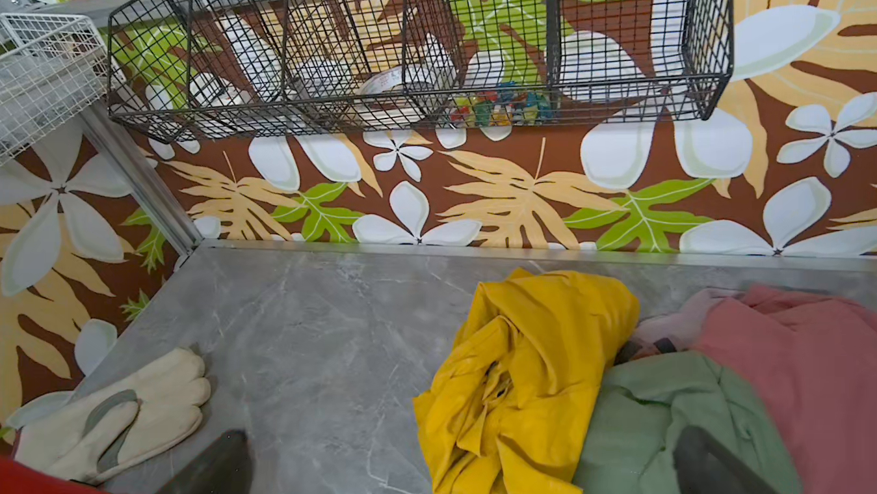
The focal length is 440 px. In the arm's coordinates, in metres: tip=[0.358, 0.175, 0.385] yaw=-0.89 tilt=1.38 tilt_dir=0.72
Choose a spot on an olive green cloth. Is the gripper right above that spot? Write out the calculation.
Olive green cloth: pixel (666, 393)
Where the gripper would land: below the image
Error right in the image ≈ 0.123 m
Error up in the image ≈ 0.153 m
Image right, in the arm's axes = (cos(yaw), sin(yaw)) = (cos(-0.89), sin(-0.89)) = (0.629, -0.777)
Image up, in the arm's axes = (-sin(yaw), cos(yaw)) = (0.777, 0.629)
Move = error right * image right + error up * image up = 0.123 * (0.629, -0.777) + 0.153 * (0.777, 0.629) = (0.196, 0.001) m
Target = tip + move = (0.358, 0.175) + (0.196, 0.001) = (0.554, 0.176) m
Distance to move = sqrt(0.196^2 + 0.001^2) = 0.196 m
Lined up (within 0.02 m)? 0.196 >= 0.02, so no
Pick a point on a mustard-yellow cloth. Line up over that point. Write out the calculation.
Mustard-yellow cloth: pixel (506, 407)
Where the gripper would land: below the image
Error right in the image ≈ -0.010 m
Error up in the image ≈ 0.152 m
Image right, in the arm's axes = (cos(yaw), sin(yaw)) = (cos(-0.89), sin(-0.89)) = (0.629, -0.777)
Image up, in the arm's axes = (-sin(yaw), cos(yaw)) = (0.777, 0.629)
Move = error right * image right + error up * image up = -0.010 * (0.629, -0.777) + 0.152 * (0.777, 0.629) = (0.112, 0.103) m
Target = tip + move = (0.358, 0.175) + (0.112, 0.103) = (0.470, 0.278) m
Distance to move = sqrt(0.112^2 + 0.103^2) = 0.152 m
Lined up before the move (within 0.02 m)? 0.152 >= 0.02, so no
